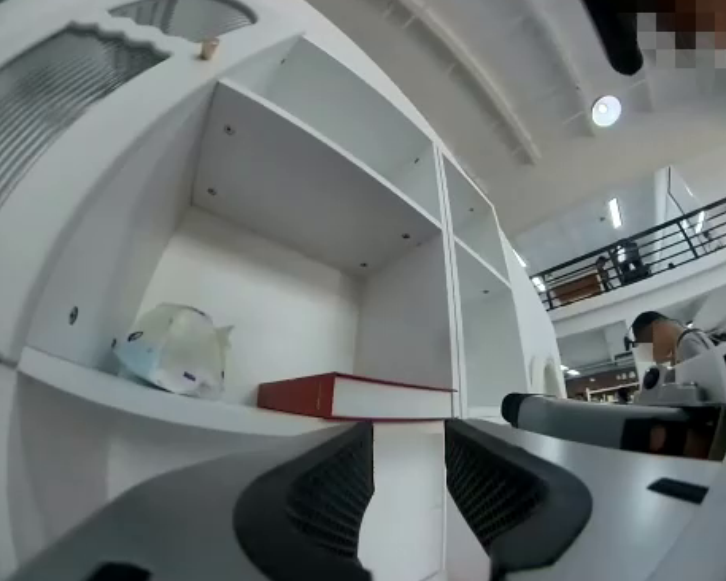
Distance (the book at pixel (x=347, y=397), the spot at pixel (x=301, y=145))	300mm
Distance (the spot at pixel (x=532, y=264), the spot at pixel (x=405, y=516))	6221mm
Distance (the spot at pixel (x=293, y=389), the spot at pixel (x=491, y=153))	6092mm
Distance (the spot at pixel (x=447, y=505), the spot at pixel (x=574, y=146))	6211mm
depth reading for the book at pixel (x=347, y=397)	183mm
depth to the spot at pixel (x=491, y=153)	4522mm
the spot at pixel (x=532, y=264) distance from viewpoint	4965mm
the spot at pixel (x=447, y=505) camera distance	449mm
